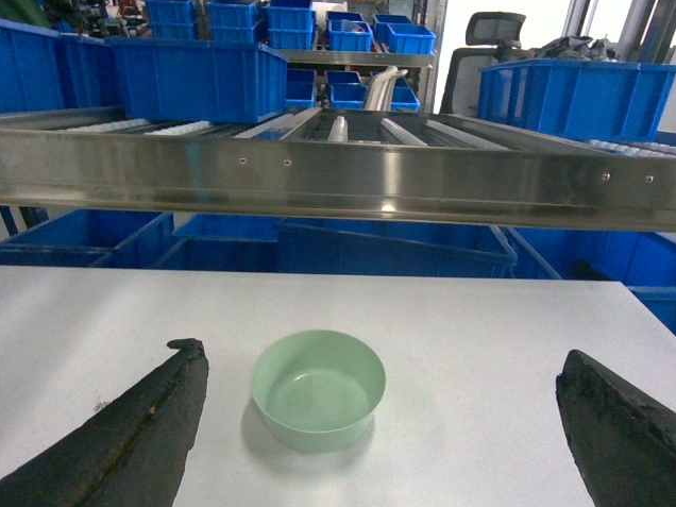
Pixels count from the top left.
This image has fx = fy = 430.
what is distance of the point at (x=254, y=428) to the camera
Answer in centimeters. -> Roughly 37.8 centimeters
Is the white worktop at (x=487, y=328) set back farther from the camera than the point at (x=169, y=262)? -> No
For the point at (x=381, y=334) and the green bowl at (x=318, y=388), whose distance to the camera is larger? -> The point at (x=381, y=334)
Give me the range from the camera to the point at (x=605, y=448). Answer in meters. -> Roughly 0.082 meters
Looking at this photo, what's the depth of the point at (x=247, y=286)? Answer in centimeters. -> Roughly 57.6 centimeters
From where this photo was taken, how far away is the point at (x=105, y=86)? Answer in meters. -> Roughly 1.046 meters
